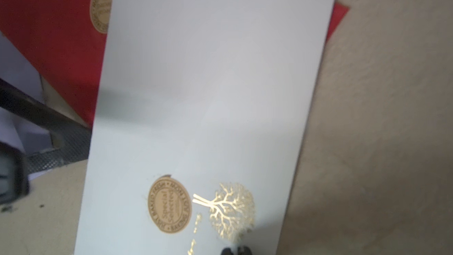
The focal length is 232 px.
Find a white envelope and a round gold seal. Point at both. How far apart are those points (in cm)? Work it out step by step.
White envelope: pixel (212, 73), depth ≈ 10.3 cm
Round gold seal: pixel (169, 204), depth ≈ 11.2 cm
Offset across the image ≈ 6.1 cm
Depth offset = 11.2 − 10.3 = 0.9 cm
Total distance = √(offset across the image² + depth offset²) = √(6.1² + 0.9²) = 6.2 cm
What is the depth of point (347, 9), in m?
0.085
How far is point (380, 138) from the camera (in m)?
0.081
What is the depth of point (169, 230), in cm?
11.3
